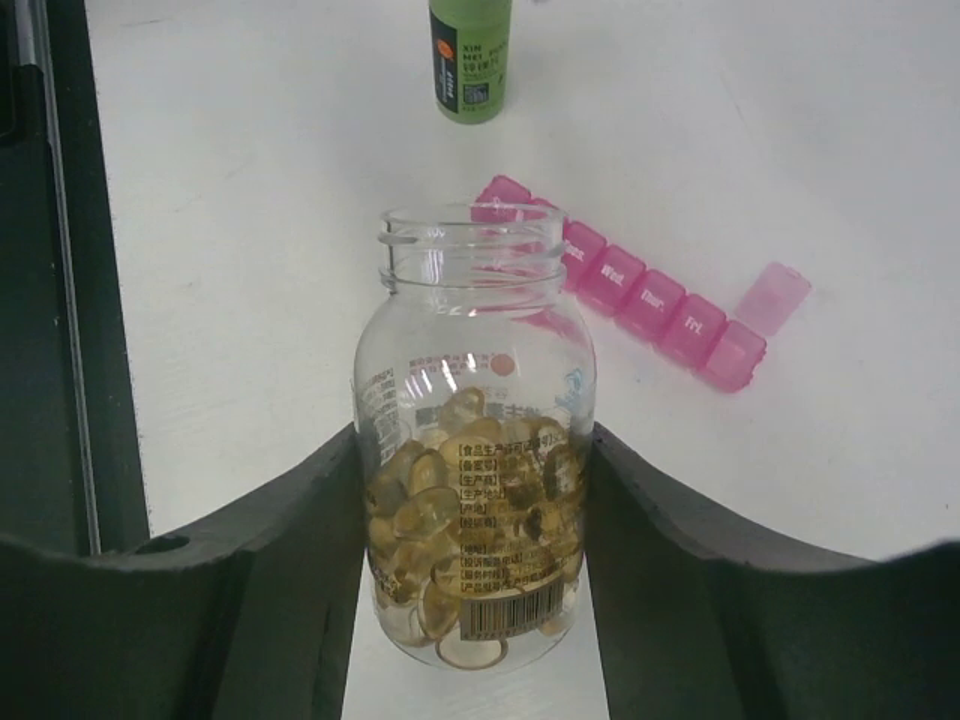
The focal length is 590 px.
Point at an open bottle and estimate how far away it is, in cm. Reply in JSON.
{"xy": [473, 510], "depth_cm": 10.9}
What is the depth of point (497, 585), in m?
0.114
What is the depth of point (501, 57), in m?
0.367
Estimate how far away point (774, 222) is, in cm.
39.6
